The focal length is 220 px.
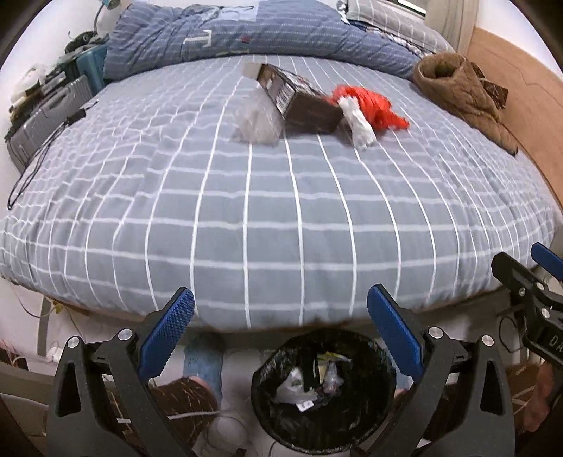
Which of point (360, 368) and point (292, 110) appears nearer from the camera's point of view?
point (292, 110)

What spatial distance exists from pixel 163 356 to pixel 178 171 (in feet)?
0.68

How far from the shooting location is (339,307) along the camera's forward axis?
0.606 feet

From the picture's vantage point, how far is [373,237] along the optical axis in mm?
190

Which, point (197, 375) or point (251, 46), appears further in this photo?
point (251, 46)

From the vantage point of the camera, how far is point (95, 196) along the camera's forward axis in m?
0.20

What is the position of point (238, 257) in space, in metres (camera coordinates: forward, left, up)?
(0.182, 0.035, -0.023)

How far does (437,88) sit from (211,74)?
0.75 meters

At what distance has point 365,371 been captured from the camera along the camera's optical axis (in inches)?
15.25

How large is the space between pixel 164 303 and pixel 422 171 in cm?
35.9

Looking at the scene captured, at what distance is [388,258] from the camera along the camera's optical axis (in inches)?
7.27

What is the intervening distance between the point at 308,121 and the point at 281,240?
17.8 centimetres

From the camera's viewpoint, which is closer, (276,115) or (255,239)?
(255,239)

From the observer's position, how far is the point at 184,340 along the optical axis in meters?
0.56

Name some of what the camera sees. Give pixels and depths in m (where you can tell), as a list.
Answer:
- clear plastic bag (257, 121)
- black-lined bin (322, 390): 0.467 m
- bed (282, 211): 0.201 m
- red plastic bag (373, 107): 0.257 m
- dark box (297, 97): 0.229 m
- white crumpled wrapper (359, 123): 0.251 m

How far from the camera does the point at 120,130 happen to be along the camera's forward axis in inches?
11.81

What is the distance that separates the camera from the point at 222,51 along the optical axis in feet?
2.10

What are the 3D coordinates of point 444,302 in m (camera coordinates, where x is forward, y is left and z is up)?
(0.214, -0.219, -0.095)
